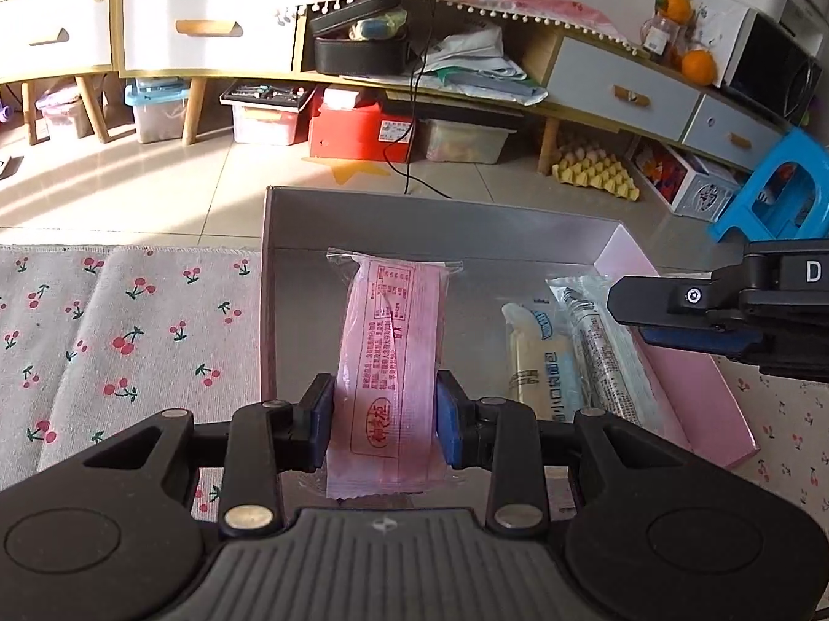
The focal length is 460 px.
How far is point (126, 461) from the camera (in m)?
0.074
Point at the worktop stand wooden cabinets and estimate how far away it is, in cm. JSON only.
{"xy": [201, 24], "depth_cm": 74.2}
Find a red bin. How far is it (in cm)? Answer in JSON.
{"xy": [361, 129], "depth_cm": 95.2}
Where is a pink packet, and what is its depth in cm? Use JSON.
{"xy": [389, 351], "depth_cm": 14.9}
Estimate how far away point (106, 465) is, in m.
0.071
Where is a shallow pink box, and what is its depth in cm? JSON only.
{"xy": [687, 387], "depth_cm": 23.5}
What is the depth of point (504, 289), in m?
0.291
